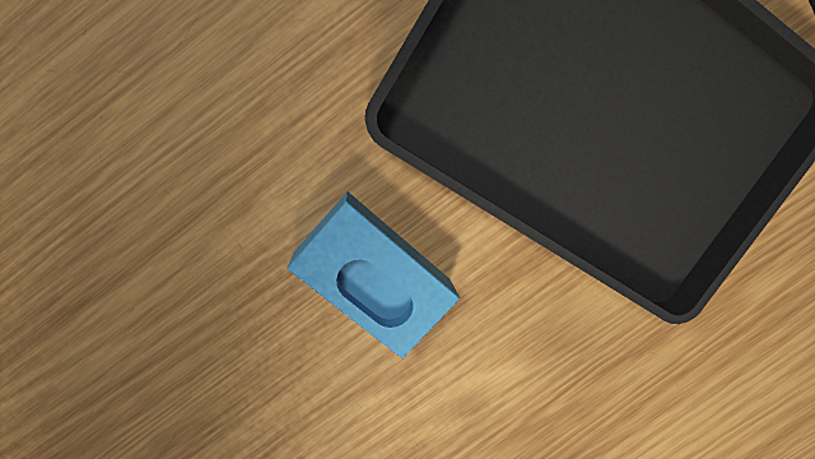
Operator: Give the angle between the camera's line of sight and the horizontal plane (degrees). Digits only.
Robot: 75
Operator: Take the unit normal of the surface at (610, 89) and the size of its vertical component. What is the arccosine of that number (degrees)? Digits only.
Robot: 0
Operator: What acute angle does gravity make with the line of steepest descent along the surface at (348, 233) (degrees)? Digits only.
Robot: 90
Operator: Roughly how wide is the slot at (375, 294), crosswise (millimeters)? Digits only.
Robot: 21
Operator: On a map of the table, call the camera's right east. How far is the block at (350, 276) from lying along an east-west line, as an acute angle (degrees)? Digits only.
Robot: 42
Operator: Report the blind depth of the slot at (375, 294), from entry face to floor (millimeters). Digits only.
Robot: 10
